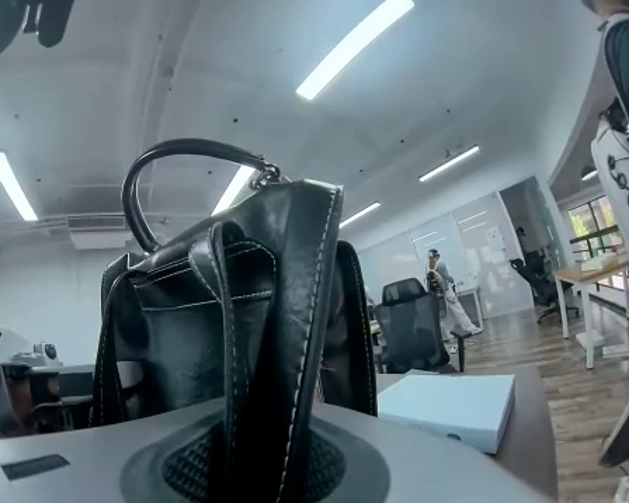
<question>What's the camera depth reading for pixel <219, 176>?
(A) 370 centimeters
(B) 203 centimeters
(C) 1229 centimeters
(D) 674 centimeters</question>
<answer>(A) 370 centimeters</answer>
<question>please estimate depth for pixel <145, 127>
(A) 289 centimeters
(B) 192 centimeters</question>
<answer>(B) 192 centimeters</answer>
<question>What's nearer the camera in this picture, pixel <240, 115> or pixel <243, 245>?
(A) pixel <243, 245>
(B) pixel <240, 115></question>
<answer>(A) pixel <243, 245></answer>
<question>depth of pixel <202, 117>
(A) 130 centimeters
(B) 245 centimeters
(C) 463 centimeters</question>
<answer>(B) 245 centimeters</answer>
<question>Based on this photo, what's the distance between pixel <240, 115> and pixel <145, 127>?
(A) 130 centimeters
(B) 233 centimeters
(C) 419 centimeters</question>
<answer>(A) 130 centimeters</answer>
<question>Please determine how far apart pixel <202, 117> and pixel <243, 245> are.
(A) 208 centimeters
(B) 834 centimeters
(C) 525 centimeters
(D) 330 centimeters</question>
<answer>(D) 330 centimeters</answer>
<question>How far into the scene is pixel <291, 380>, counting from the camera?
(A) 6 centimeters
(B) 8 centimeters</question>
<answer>(B) 8 centimeters</answer>
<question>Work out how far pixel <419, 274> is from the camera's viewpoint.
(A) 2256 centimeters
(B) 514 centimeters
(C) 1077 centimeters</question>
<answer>(B) 514 centimeters</answer>
